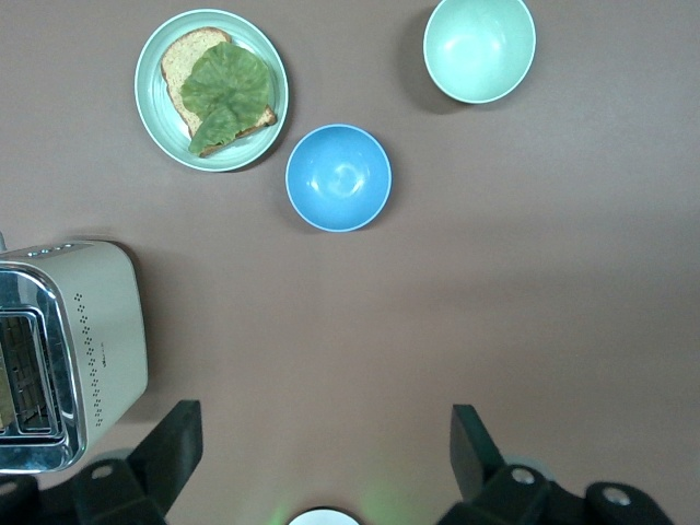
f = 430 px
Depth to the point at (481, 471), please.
0.11 m

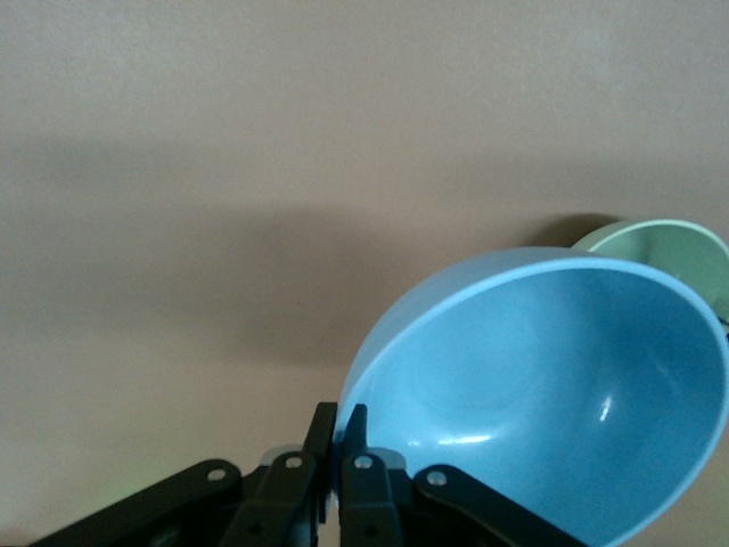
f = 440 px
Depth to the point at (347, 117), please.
0.32 m

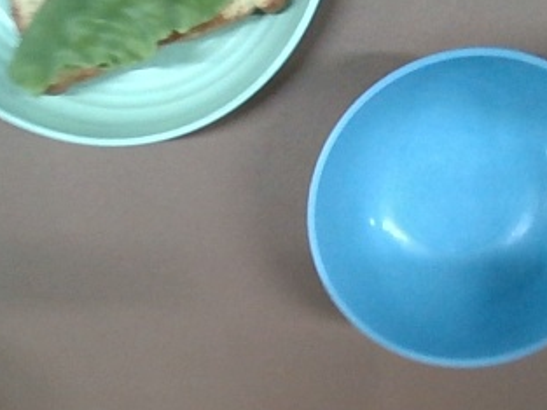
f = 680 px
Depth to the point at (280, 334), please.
0.36 m

